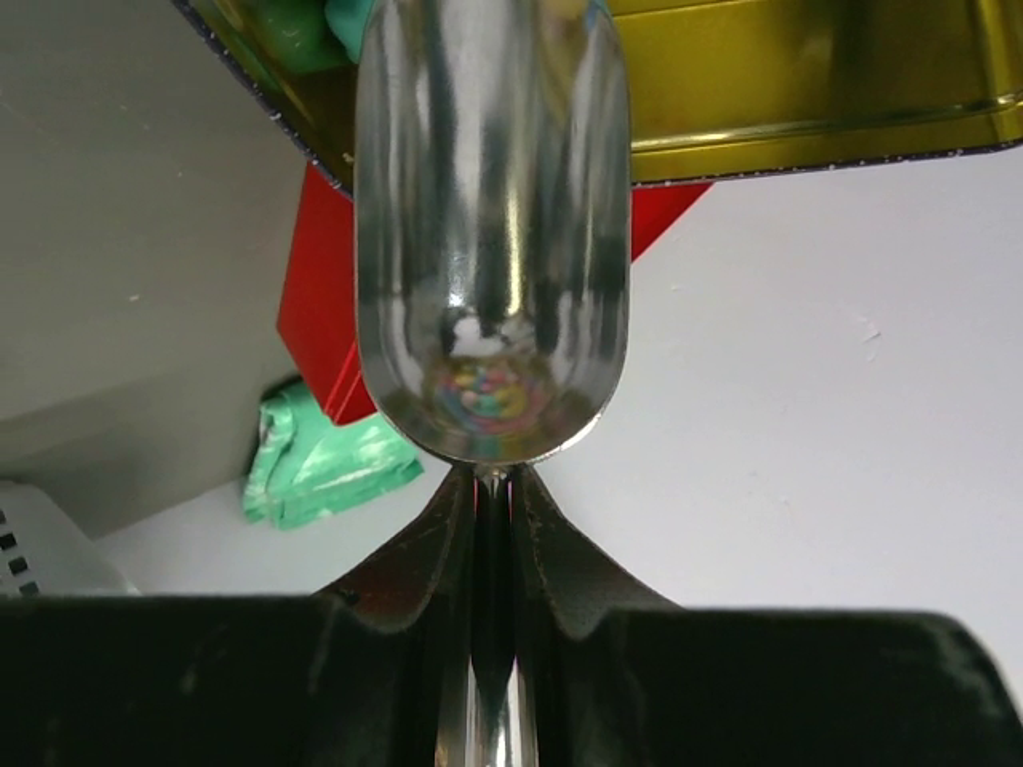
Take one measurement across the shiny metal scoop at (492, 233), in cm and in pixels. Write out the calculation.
Actual size ≈ 5.0 cm
Opposite edges: (357, 233), (628, 233)
Apparent size = 628 - 357 = 271 px
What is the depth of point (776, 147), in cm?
15.5
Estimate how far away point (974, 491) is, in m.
0.399
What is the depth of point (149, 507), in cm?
49.0
